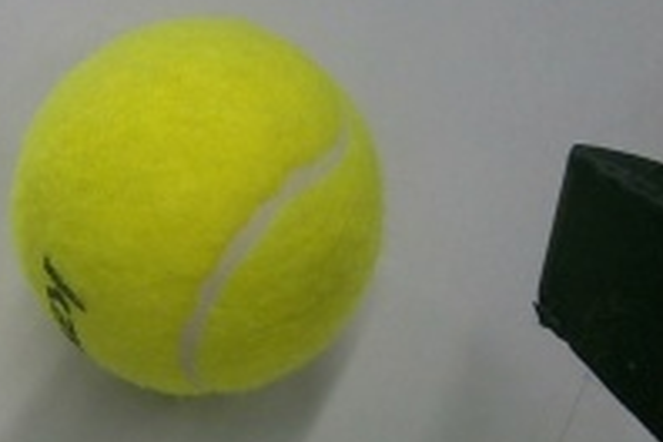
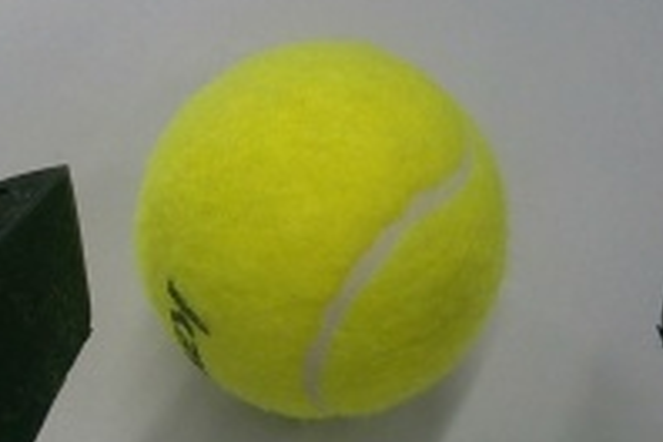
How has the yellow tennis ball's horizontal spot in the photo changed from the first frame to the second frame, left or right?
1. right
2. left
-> 1. right
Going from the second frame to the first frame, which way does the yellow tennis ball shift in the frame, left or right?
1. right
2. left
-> 2. left
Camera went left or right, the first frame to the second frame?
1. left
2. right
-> 1. left
